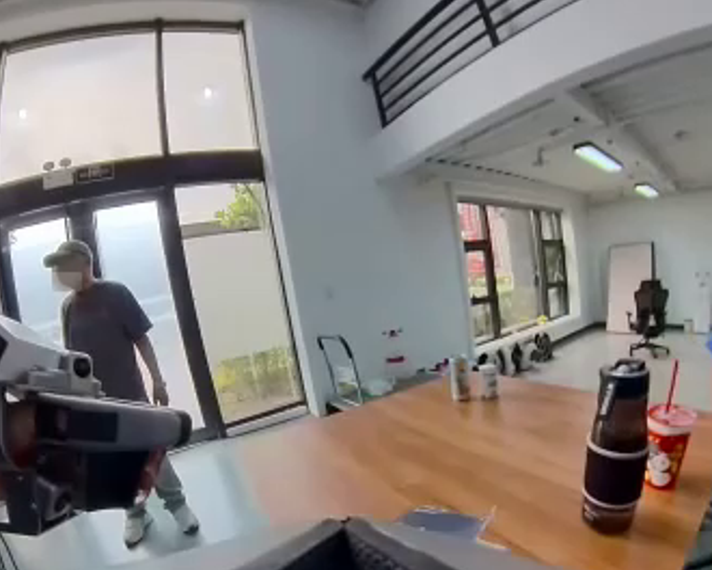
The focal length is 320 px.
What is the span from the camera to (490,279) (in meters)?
4.856

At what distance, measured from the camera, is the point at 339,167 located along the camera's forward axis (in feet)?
11.389

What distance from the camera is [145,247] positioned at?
2743 mm

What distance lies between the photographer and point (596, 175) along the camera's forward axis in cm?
475.8

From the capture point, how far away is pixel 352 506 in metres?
0.524

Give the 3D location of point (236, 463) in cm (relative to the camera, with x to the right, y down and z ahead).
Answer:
(-99.2, 142.0, 228.5)

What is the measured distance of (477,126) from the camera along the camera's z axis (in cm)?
260.9

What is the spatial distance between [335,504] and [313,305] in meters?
2.651

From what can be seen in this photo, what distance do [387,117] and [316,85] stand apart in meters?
0.847

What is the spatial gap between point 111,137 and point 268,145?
1508mm

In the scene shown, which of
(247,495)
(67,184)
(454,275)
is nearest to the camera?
(247,495)

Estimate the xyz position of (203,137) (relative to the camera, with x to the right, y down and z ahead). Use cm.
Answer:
(-149.4, -154.2, 310.1)

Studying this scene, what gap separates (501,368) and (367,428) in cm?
373.4

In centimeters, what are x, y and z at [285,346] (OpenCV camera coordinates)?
(-73.1, 62.3, 329.4)

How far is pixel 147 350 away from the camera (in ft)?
5.192

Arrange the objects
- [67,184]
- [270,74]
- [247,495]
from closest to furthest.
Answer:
1. [247,495]
2. [67,184]
3. [270,74]

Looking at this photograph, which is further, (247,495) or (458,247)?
(458,247)

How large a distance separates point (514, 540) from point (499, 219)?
5.418 m

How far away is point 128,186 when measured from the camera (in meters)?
2.653

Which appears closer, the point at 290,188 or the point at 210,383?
the point at 210,383

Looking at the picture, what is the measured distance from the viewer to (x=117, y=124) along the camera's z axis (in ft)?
8.722

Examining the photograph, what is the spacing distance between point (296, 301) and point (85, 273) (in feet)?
6.073
